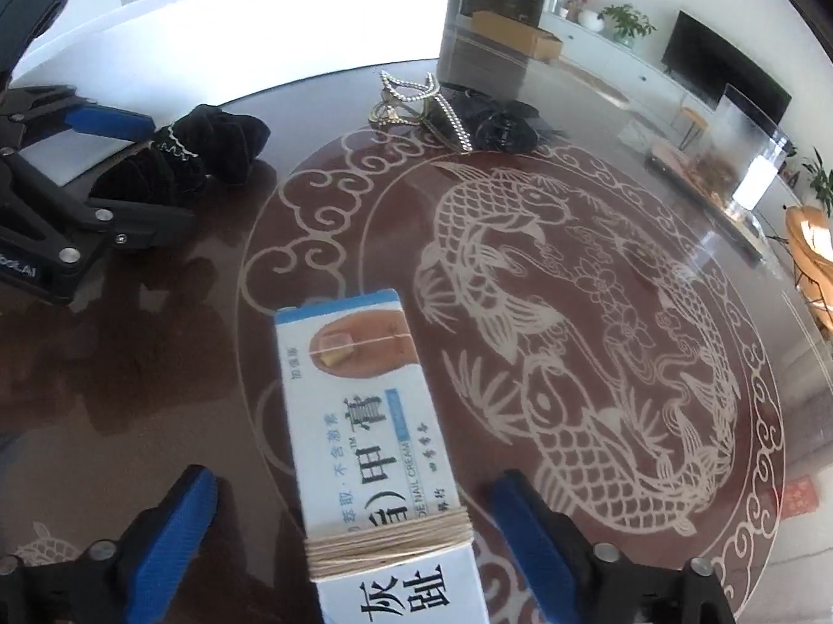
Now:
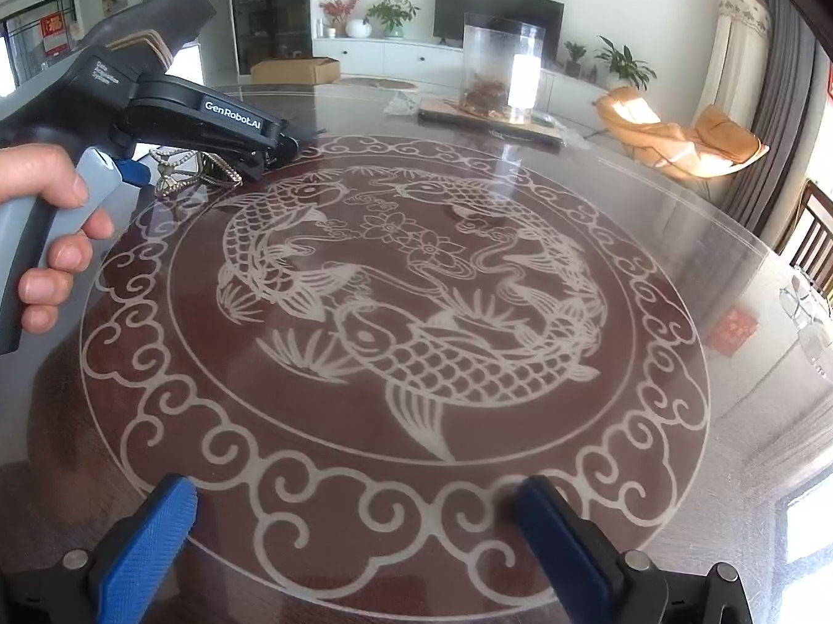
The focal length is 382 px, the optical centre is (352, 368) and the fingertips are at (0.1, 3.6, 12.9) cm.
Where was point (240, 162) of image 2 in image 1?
[476, 131]
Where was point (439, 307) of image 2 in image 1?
[613, 402]
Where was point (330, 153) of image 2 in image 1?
[561, 161]
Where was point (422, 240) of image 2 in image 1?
[623, 316]
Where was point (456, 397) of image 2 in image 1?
[589, 503]
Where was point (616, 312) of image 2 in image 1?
[735, 476]
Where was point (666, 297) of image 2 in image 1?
[774, 481]
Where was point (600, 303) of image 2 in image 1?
[728, 462]
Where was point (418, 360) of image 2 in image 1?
[576, 451]
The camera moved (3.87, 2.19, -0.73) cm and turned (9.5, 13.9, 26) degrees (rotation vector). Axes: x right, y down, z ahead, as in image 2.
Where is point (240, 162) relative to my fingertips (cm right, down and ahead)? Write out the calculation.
Match in image 1: (476, 131)
Lens distortion: too large to triangulate
Estimated depth ≈ 20.9 cm
Right of the camera ≈ -7.1 cm
Down from the camera ≈ -13.1 cm
Offset = (right, down, depth) − fingertips = (-7.1, -13.1, 20.9) − (0.1, 3.6, 12.9) = (-7.2, -16.7, 8.0) cm
Between the fingers? no
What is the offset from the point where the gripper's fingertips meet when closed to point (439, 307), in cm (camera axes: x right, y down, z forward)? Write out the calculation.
Match in image 1: (613, 402)
Lens distortion: too large to triangulate
Estimated depth ≈ 16.2 cm
Right of the camera ≈ 3.8 cm
Down from the camera ≈ -2.7 cm
Offset = (right, down, depth) − fingertips = (3.8, -2.7, 16.2) − (0.1, 3.6, 12.9) = (3.7, -6.3, 3.3) cm
Between the fingers? no
